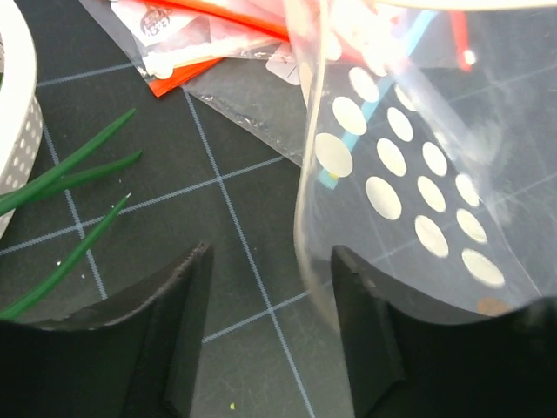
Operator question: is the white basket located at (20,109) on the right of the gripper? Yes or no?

no

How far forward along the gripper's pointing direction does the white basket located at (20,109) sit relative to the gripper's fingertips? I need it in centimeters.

5.8

